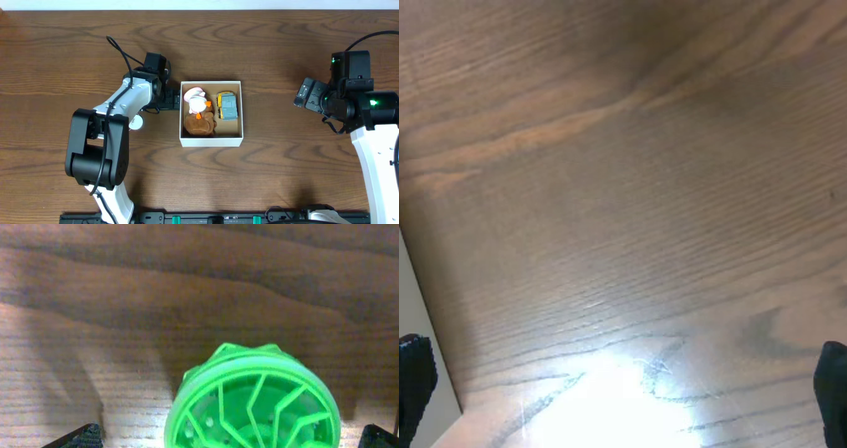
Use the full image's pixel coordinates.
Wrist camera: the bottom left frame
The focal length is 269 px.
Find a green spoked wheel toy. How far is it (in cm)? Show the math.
Location: (254, 419)
Edge pixels: (168, 417), (339, 417)
Span in pixels = 339 - 168 = 171 px
Actual span ≈ 5.4 cm
Depth = focal length * actual span / span in pixels = 269 * 5.4 / 171 = 8.5 cm
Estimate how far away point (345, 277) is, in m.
0.09
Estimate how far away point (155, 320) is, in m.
0.09
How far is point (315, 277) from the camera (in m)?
0.09
